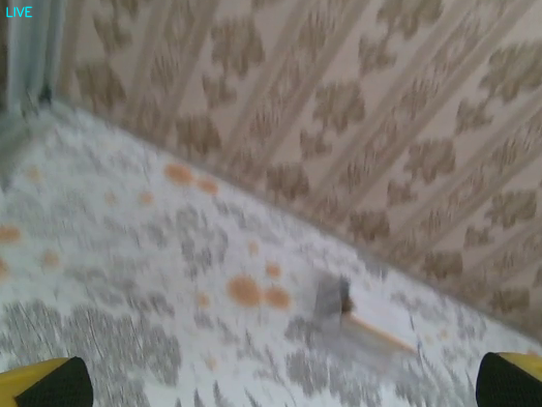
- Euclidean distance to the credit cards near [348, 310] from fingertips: 33.3 centimetres
